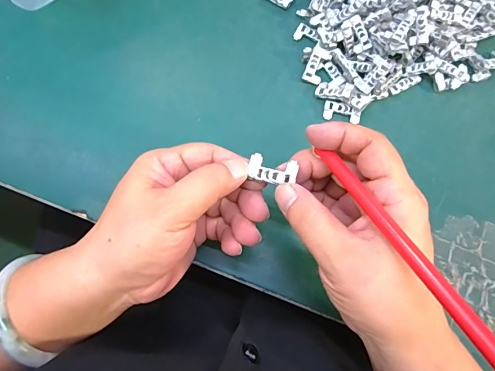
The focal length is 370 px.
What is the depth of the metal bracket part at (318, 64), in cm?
31.9
